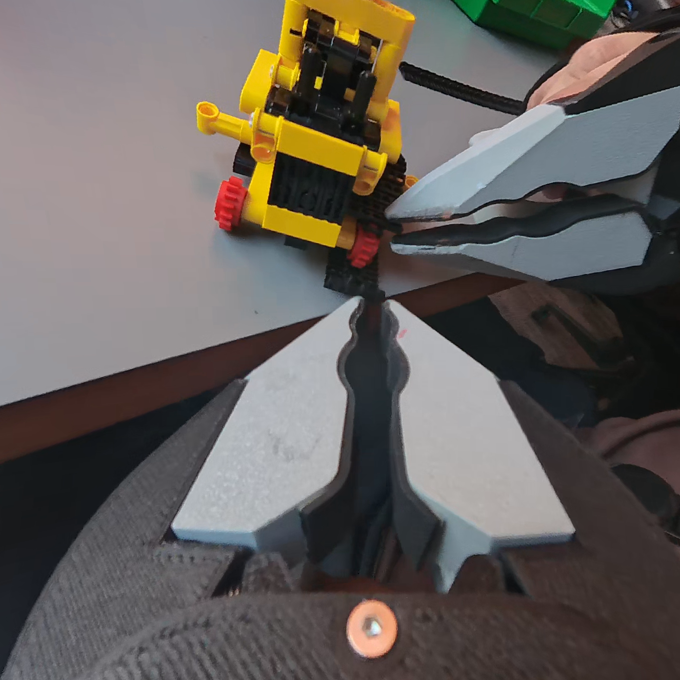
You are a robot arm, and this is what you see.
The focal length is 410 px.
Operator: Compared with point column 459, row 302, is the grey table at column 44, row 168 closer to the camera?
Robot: Yes
